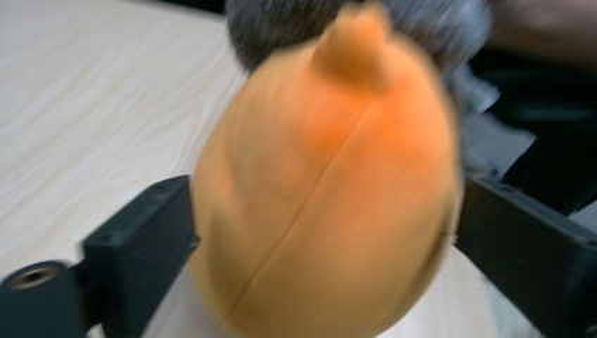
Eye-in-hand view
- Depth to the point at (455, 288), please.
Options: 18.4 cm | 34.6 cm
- 18.4 cm
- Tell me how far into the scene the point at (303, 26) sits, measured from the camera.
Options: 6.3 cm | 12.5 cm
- 12.5 cm
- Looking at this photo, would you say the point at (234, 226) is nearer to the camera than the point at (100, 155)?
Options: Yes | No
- Yes
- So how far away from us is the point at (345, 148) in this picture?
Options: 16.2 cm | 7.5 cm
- 7.5 cm
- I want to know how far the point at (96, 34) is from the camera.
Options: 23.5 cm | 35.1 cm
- 35.1 cm
